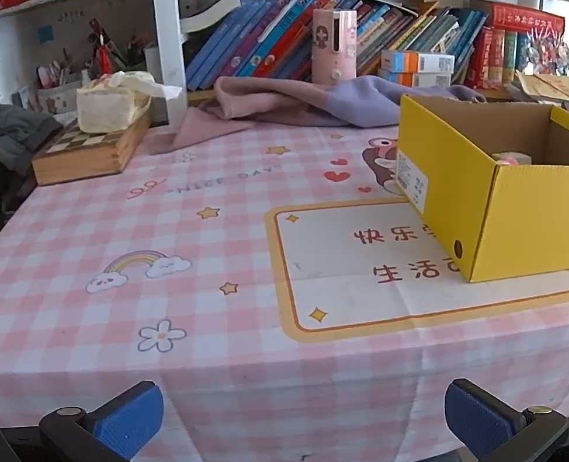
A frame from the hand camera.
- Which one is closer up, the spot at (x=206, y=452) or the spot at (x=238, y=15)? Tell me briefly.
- The nearer one is the spot at (x=206, y=452).
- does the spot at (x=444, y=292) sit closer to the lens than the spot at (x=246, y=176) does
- Yes.
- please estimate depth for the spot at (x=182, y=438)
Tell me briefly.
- Maybe 0.350m.
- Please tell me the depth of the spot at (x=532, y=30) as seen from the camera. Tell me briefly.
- Maybe 0.834m.
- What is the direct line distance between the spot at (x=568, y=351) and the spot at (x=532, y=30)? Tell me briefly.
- About 0.837m.
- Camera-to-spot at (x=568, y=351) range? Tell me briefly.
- It's roughly 0.335m from the lens.
